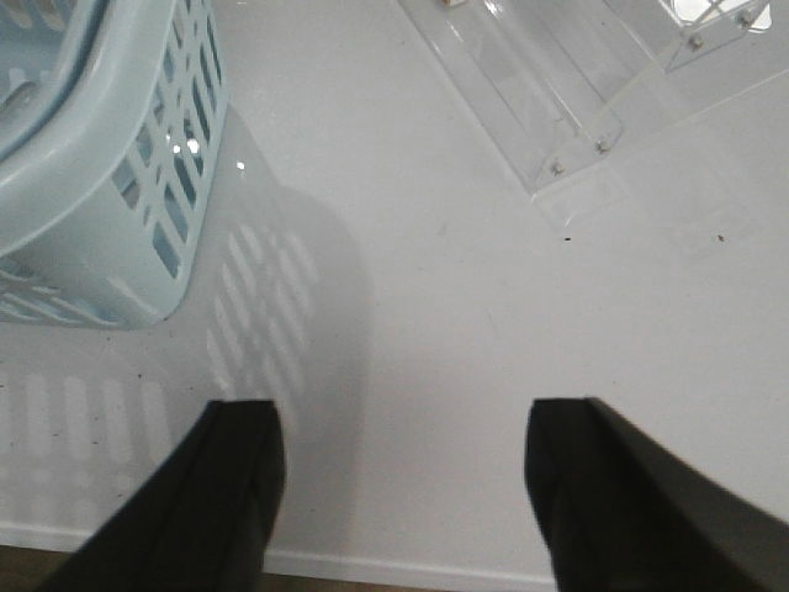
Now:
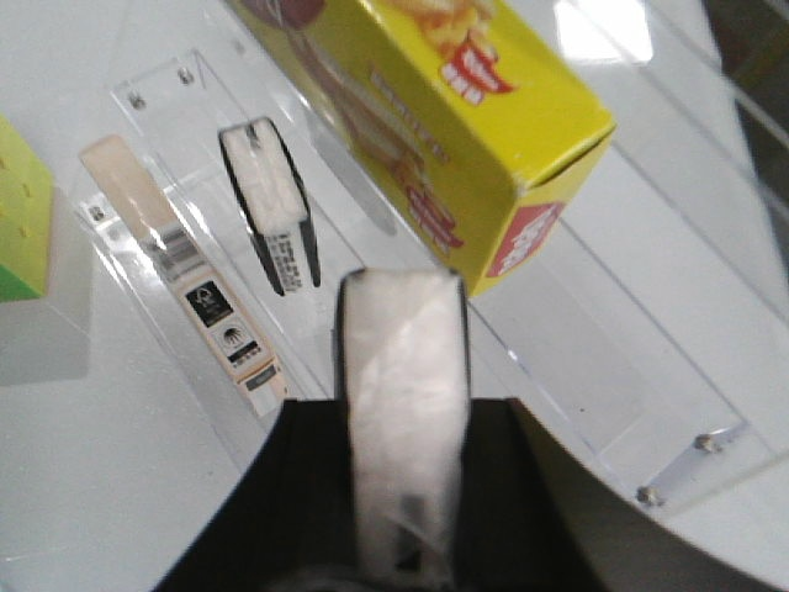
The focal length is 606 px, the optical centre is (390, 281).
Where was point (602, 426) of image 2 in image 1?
[772, 63]
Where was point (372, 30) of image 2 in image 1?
out of view
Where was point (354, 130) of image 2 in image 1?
out of view
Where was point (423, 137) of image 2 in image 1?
out of view
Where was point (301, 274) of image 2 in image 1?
out of view
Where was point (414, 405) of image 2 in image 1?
out of view
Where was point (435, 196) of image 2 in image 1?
out of view
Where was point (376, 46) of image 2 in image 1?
out of view
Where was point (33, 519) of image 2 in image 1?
[255, 59]
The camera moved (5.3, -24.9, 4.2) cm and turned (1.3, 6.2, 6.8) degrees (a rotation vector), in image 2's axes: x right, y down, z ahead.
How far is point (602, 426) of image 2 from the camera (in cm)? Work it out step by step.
Same point in image 1: (772, 63)
Lens distortion: small
Without the rotation = (772, 63) rotated by (-1.3, -6.2, -6.8) degrees = (658, 53)
Shift in y = 53 − 426 = -373 px
Pixels from centre = 53 − 281 = -228 px
Depth = (focal length × move down − pixels from centre × move ahead) / shift = (606 × (-24.9) − (-228) × 4.2) / (-373) = (-15089.4 − (-957.6)) / (-373) = -14131.8 / (-373) = 37.9 cm
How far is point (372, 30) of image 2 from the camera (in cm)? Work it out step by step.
Same point in image 1: out of view, so can't triangulate
Depth by eye ≈ 18.6 cm
